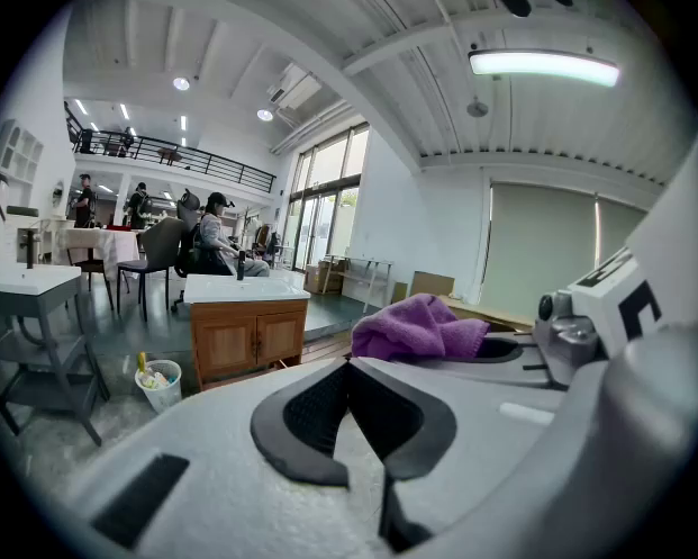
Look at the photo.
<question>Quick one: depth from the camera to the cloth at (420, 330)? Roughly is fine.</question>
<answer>Looks like 0.1 m.</answer>
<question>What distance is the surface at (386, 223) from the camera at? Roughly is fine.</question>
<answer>2.9 m, roughly.</answer>
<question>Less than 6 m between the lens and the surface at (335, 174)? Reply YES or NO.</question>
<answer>YES</answer>
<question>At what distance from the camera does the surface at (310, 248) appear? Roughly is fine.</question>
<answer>Roughly 4.8 m.</answer>
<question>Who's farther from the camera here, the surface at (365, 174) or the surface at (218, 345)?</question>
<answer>The surface at (365, 174) sits farther back.</answer>
